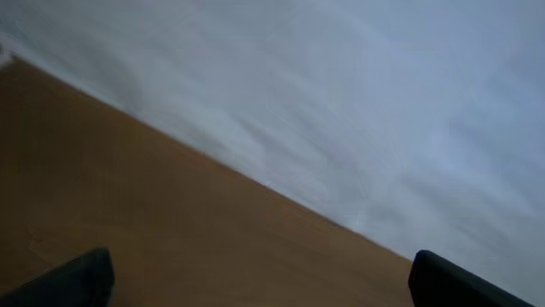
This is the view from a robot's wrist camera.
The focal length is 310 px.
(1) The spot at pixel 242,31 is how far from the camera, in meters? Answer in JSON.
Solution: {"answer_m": 0.532}
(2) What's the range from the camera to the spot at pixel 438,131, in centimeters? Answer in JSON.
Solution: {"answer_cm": 57.8}
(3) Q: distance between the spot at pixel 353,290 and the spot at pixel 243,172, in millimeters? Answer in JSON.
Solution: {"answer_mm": 313}
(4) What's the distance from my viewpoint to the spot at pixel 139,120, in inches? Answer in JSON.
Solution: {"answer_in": 25.4}
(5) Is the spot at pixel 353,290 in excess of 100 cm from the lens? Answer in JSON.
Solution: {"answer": false}
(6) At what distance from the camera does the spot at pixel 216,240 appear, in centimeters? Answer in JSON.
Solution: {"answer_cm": 49.7}
